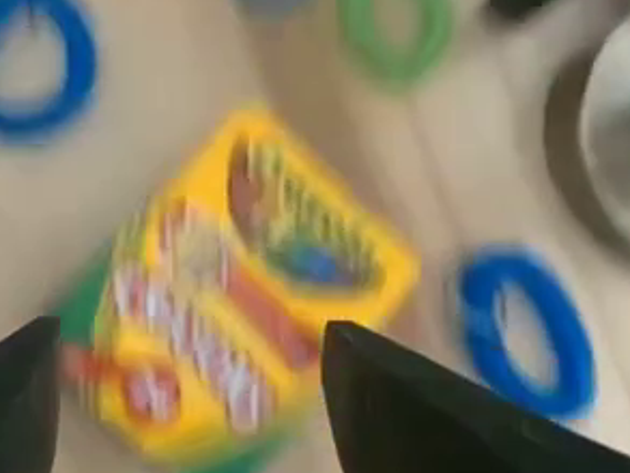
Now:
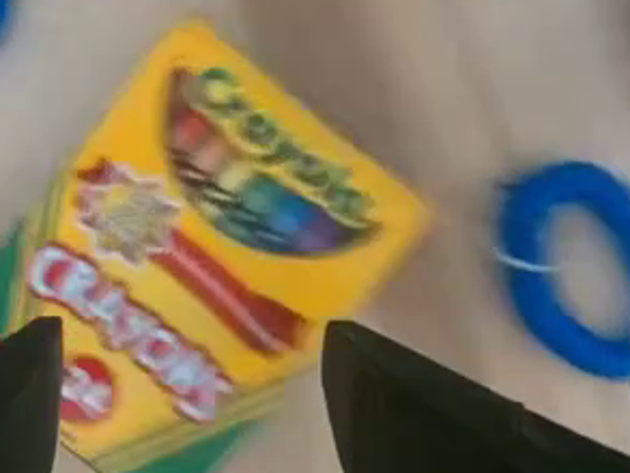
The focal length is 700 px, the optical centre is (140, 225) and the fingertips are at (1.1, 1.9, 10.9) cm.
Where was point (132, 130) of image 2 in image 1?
[206, 179]
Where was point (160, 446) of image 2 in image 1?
[212, 451]
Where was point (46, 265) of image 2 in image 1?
[129, 286]
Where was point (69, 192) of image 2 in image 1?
[152, 227]
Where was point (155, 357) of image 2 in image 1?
[212, 371]
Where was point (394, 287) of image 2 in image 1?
[392, 325]
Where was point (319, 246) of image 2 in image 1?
[341, 284]
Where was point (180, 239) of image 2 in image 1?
[235, 272]
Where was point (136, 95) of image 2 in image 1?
[209, 156]
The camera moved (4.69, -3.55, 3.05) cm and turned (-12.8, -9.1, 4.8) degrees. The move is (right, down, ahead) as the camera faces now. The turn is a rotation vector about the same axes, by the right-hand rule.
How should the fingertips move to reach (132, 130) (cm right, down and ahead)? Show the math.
Match in image 1: (206, 179)
Lens distortion: small
With the camera's turn undone = (206, 179) rotated by (12.8, 9.1, -4.8) degrees = (315, 2)
Parallax in x = 315 - 132 = 183 px
Pixels from centre = 315 - 140 = 175 px
Depth = (focal length * move right - pixels from centre * move ahead) / parallax = (700 * 4.69 - 175 * 3.05) / 183 = (3283 - 533.75) / 183 = 2749.25 / 183 = 15.0 cm
Right of the camera = (x - centre x) * depth / focal length = (132 - 140) * 15.0 / 700 = -0.2 cm
Down from the camera = (y - centre y) * depth / focal length = (130 - 225) * 15.0 / 700 = -2.0 cm
Offset = (right, down, depth) - fingertips = (-0.2, -2.0, 15.0) - (1.1, 1.9, 10.9) = (-1.3, -3.9, 4.1) cm
Between the fingers? no
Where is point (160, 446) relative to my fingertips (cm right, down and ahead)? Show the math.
Match in image 1: (212, 451)
Lens distortion: small
With the camera's turn undone = (212, 451) rotated by (12.8, 9.1, -4.8) degrees = (334, 280)
Parallax in x = 334 - 160 = 174 px
Pixels from centre = 334 - 140 = 194 px
Depth = (focal length * move right - pixels from centre * move ahead) / parallax = (700 * 4.69 - 194 * 3.05) / 174 = (3283 - 591.7) / 174 = 2691.3 / 174 = 15.5 cm
Right of the camera = (x - centre x) * depth / focal length = (160 - 140) * 15.5 / 700 = 0.4 cm
Down from the camera = (y - centre y) * depth / focal length = (446 - 225) * 15.5 / 700 = 4.9 cm
Offset = (right, down, depth) - fingertips = (0.4, 4.9, 15.5) - (1.1, 1.9, 10.9) = (-0.7, 3.0, 4.6) cm
Between the fingers? no
